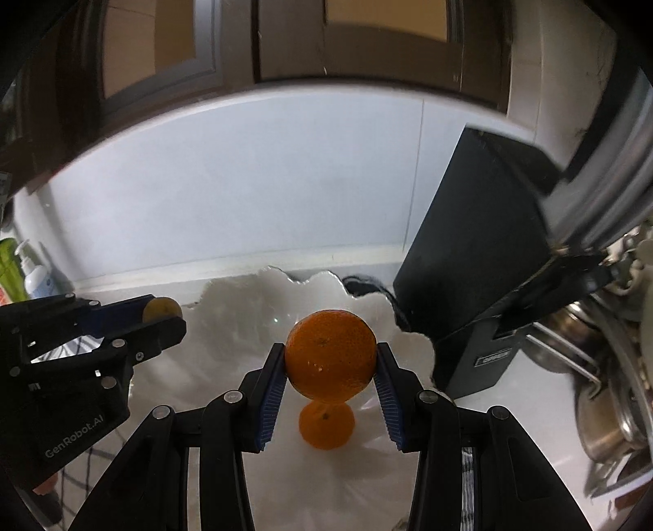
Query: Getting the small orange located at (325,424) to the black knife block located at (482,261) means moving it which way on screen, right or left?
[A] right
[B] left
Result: A
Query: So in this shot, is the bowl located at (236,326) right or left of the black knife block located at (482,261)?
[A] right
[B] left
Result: B
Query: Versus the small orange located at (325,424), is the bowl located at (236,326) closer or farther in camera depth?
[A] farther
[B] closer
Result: A
